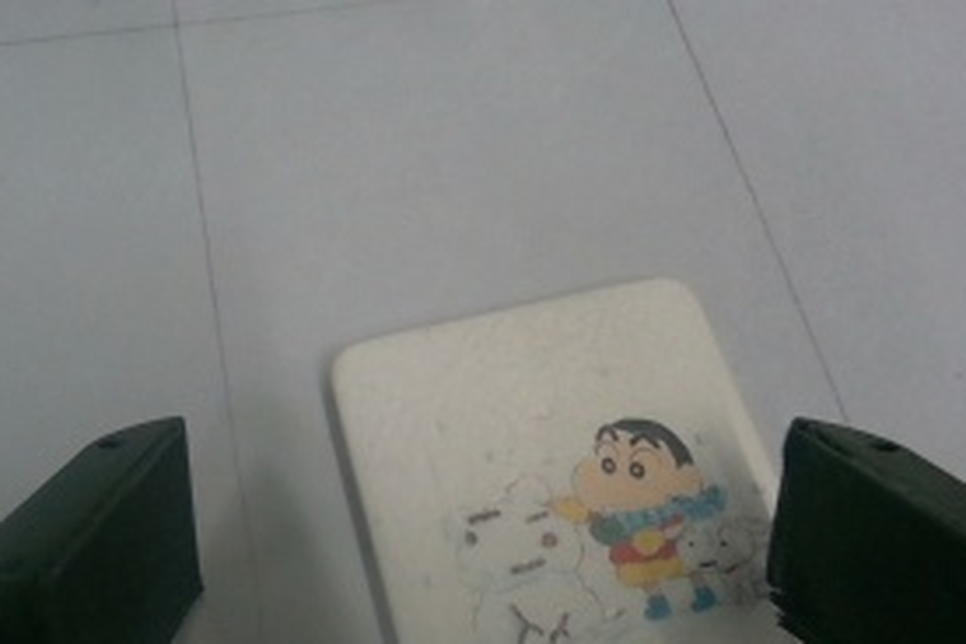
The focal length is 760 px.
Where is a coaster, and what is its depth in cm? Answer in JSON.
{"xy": [568, 481], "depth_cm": 10.5}
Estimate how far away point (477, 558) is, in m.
0.101
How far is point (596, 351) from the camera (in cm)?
11.2
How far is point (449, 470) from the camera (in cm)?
10.5
